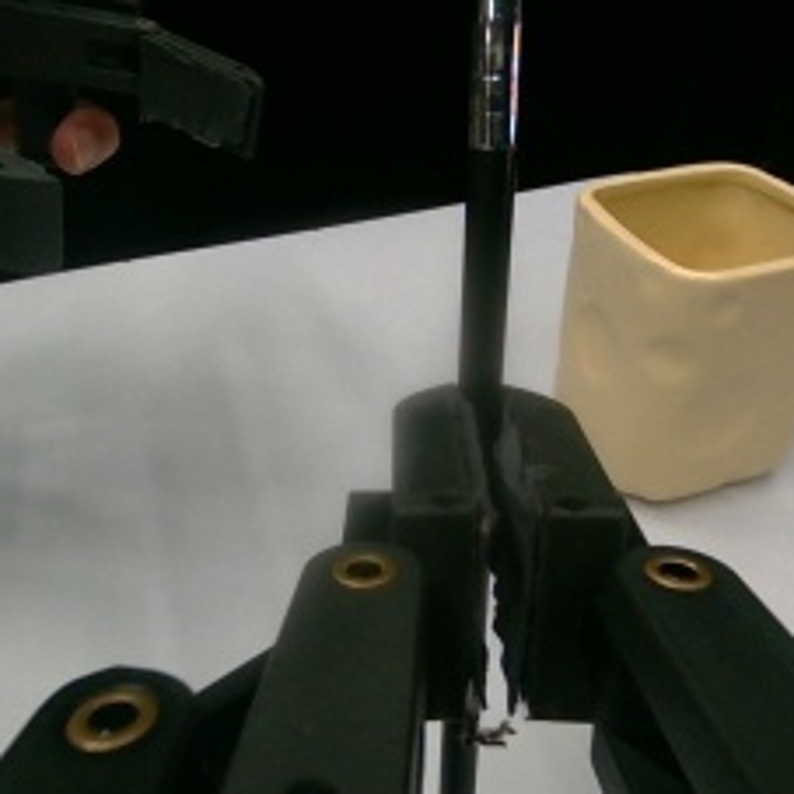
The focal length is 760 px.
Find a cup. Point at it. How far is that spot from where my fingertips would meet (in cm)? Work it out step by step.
Where the fingertips would meet: at (461, 463), depth ~ 11.2 cm
Cup: at (718, 351), depth ~ 25.8 cm
Forward = object depth - fingertip depth = 25.8 - 11.2 = 14.6 cm
Right of the fingertips ~ 9.9 cm
Down from the fingertips ~ -2.9 cm
Total distance = sqrt(forward**2 + right**2 + down**2) = sqrt(14.6**2 + 9.9**2 + (-2.9)**2) = 17.9 cm
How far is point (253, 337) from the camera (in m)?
0.420
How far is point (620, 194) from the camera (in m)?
0.298
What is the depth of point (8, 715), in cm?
25.4
